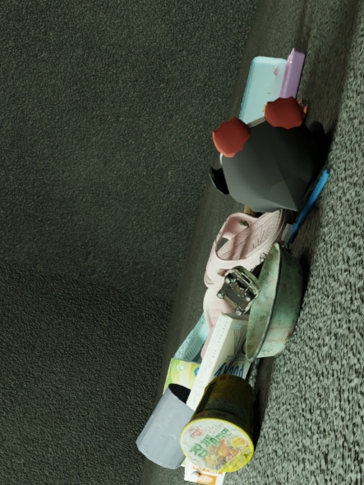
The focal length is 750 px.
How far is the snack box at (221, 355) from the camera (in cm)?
109.9
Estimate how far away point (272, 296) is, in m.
0.939
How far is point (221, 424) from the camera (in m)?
0.972
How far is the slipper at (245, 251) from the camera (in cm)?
116.6
